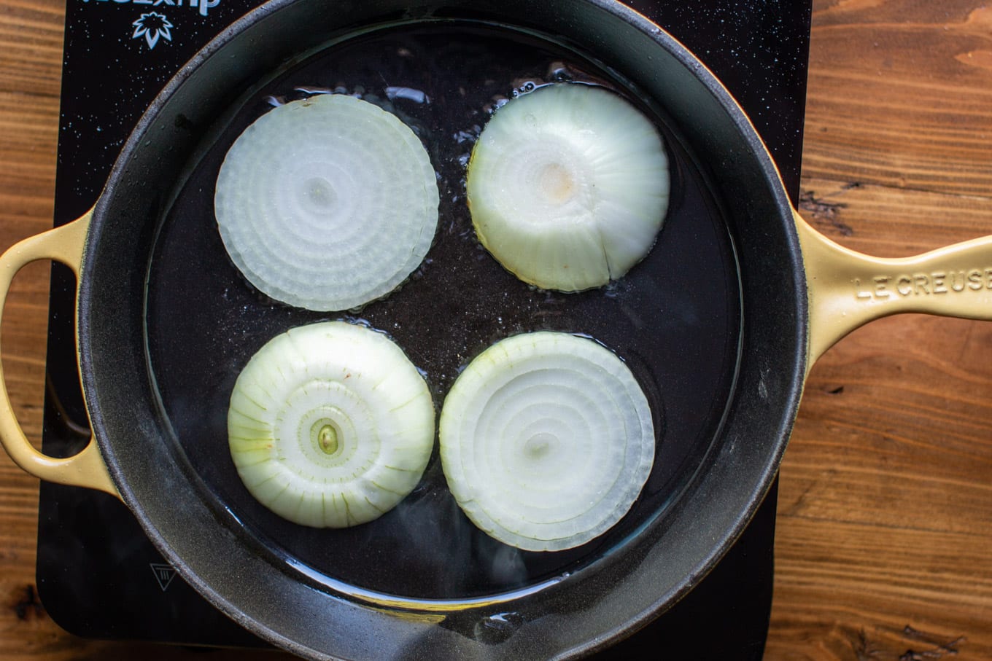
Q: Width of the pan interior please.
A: Somewhere near 223 millimeters.
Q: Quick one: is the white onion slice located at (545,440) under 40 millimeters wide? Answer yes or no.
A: No
